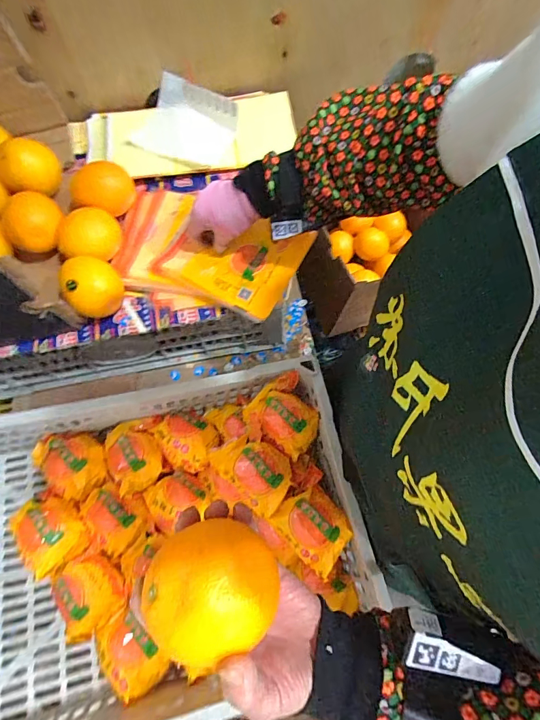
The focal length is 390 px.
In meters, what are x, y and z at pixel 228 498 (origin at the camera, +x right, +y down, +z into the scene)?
(-0.061, 0.203, 0.573)

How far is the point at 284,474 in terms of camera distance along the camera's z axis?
508 millimetres

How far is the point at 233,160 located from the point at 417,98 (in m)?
0.456

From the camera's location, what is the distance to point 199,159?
750 mm

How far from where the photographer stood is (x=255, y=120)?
26.28 inches

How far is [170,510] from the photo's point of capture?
0.540 metres

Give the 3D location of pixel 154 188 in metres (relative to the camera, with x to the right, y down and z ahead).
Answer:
(-0.197, -0.293, 0.654)

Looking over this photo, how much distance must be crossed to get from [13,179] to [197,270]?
0.331 metres

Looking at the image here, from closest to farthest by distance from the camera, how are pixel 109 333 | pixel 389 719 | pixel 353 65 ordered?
pixel 389 719 < pixel 109 333 < pixel 353 65

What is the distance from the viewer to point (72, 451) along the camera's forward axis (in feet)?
1.817

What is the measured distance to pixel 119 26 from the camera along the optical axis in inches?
24.19

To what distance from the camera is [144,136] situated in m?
0.707

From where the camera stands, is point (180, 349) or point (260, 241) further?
point (180, 349)

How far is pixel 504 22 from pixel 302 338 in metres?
0.657

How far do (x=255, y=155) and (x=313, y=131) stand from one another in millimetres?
373

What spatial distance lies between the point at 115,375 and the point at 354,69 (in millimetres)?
811

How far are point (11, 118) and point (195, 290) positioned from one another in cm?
46.9

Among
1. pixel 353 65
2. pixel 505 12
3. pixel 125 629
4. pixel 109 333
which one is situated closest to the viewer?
pixel 125 629

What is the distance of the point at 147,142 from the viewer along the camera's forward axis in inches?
28.14

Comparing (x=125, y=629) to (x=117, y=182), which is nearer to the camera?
(x=125, y=629)

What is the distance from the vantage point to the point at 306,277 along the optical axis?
0.877m

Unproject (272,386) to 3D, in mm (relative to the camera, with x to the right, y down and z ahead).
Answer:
(3, 37, 555)
